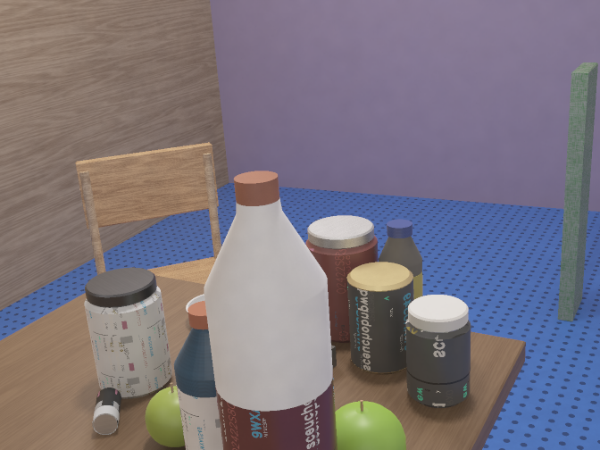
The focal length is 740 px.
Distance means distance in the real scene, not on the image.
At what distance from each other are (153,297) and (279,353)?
342 millimetres

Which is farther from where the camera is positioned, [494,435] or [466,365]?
[494,435]

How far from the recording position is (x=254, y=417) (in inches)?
20.42

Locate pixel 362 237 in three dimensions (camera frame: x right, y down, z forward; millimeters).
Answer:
(73, 14, 869)

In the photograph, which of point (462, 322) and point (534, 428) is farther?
point (534, 428)

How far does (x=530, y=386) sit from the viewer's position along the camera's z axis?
246.0cm

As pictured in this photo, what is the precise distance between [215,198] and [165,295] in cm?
135.5

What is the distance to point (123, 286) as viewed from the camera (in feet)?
2.63

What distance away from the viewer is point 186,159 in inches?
92.60

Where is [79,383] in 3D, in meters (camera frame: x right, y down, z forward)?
(-0.256, 0.184, 0.865)

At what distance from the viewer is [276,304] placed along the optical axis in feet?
1.60

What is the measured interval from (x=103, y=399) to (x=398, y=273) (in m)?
0.34

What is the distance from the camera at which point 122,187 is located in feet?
7.59

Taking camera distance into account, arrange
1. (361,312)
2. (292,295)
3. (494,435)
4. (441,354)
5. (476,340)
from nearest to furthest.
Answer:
1. (292,295)
2. (441,354)
3. (361,312)
4. (476,340)
5. (494,435)

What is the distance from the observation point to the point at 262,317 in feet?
1.61

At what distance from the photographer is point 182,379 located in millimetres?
637

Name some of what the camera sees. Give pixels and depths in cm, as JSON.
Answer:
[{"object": "can", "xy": [379, 316], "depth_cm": 80.7}, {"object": "bottle", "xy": [270, 329], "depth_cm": 49.3}, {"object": "jar", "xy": [128, 331], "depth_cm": 79.3}, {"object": "battery", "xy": [107, 411], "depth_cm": 76.1}]

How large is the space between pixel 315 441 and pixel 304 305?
4.30 inches
